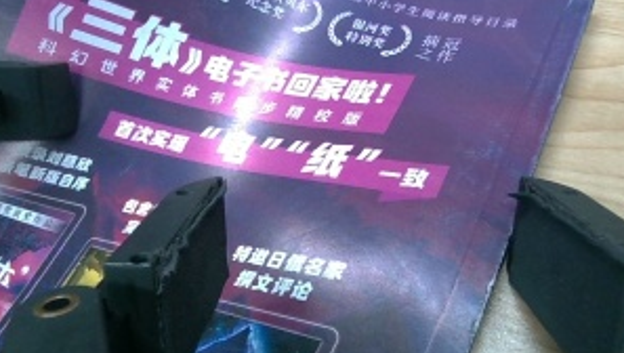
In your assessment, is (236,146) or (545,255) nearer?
(545,255)

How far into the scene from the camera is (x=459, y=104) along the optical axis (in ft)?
0.427

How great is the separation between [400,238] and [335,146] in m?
0.038

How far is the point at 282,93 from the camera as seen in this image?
0.154m

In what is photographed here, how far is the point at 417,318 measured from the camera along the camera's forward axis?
10.3 centimetres

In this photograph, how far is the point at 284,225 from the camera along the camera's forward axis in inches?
4.45

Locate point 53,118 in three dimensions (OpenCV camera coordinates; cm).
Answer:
(-8.8, -2.0, 15.8)

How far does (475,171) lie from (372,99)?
4.8 centimetres

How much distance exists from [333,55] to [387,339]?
96 millimetres

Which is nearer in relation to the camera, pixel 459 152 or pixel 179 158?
pixel 459 152

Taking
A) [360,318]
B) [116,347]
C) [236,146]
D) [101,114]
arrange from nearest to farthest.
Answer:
[116,347] < [360,318] < [236,146] < [101,114]

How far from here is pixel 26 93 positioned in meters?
0.153

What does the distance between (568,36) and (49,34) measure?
17.7 centimetres

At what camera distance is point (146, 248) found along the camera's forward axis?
0.224ft

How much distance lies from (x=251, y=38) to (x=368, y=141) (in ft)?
0.217

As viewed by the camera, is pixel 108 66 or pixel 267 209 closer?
pixel 267 209

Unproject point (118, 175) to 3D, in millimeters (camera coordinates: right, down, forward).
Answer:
(-63, 0, 151)

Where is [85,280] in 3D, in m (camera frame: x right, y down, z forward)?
(-0.060, 0.028, 0.124)

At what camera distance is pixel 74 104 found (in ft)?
0.549

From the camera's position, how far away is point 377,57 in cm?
15.1

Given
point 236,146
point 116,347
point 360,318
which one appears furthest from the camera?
point 236,146

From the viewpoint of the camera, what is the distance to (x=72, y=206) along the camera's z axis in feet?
0.498
